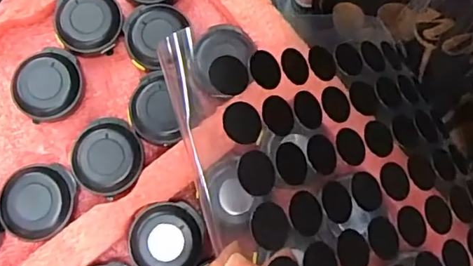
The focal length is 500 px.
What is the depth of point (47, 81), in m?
0.206
